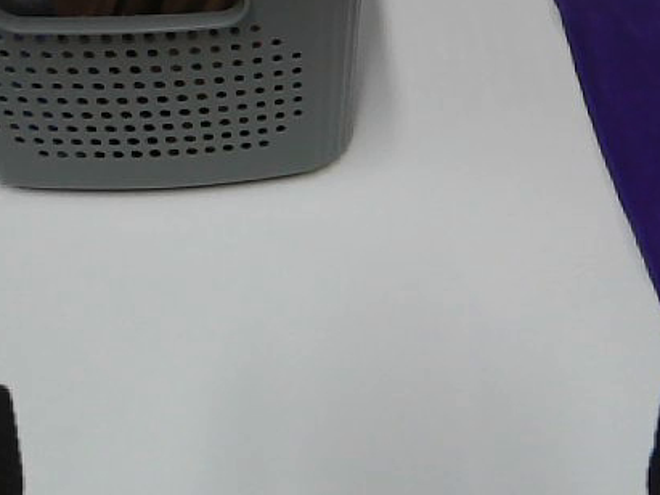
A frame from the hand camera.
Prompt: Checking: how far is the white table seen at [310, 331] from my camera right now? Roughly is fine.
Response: 17 in

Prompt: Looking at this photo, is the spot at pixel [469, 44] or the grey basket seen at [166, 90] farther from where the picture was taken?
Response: the spot at pixel [469, 44]

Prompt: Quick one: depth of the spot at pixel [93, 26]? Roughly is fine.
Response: 15 in

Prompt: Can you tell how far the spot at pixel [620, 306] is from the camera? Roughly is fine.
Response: 17 in

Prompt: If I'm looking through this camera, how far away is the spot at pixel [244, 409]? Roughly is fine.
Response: 15 in

